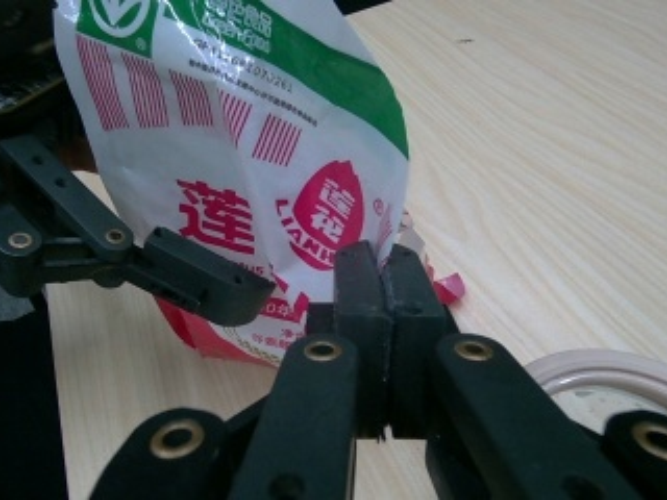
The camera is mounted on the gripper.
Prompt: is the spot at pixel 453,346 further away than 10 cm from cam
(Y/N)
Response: N

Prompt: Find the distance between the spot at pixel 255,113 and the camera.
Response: about 9.2 cm

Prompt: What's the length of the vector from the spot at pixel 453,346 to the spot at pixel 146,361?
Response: about 20.5 cm

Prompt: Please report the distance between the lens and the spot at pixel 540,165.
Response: about 30.3 cm

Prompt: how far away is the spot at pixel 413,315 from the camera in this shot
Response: about 7.8 cm

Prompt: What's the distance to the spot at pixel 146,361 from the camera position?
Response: about 23.7 cm

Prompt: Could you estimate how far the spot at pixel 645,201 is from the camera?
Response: about 27.7 cm

